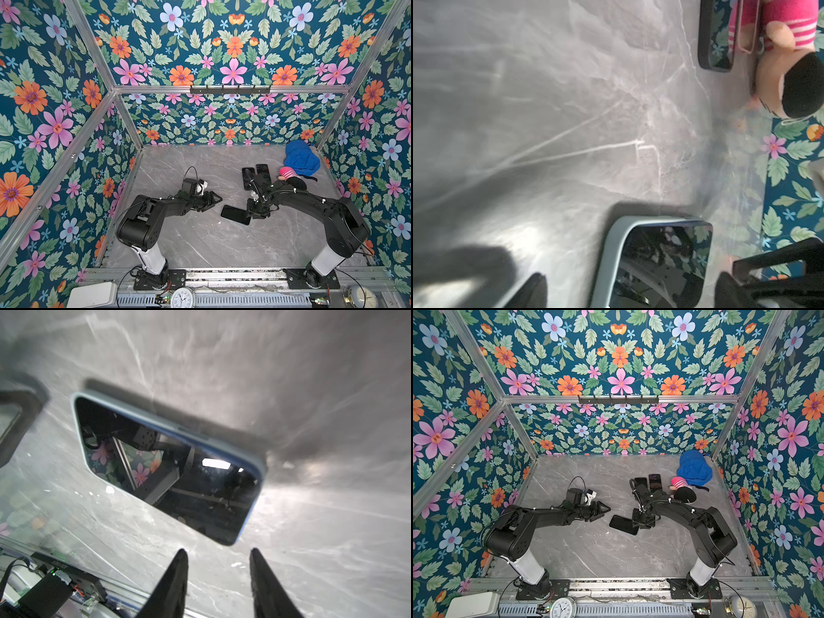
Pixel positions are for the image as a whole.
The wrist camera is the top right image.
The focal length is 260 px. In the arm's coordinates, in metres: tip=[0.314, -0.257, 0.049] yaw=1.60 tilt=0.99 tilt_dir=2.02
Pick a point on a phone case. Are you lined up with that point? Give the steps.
Phone case: pixel (598, 290)
Spot straight below the gripper: (562, 256)
Error right in the image ≈ 0.019 m
Error up in the image ≈ -0.026 m
Image right, in the arm's axes = (cos(yaw), sin(yaw)) = (cos(1.60), sin(1.60)) = (-0.029, 1.000)
Image up, in the arm's axes = (-sin(yaw), cos(yaw)) = (-1.000, -0.029)
Move = error right × image right + error up × image up = 0.019 × (-0.029, 1.000) + (-0.026) × (-1.000, -0.029) = (0.025, 0.020) m
Goal = tip + move = (0.314, -0.257) + (0.025, 0.020) = (0.339, -0.237) m
Distance to move = √(0.025² + 0.020²) = 0.032 m
Lined up (within 0.02 m)? 0.032 ≥ 0.02, so no
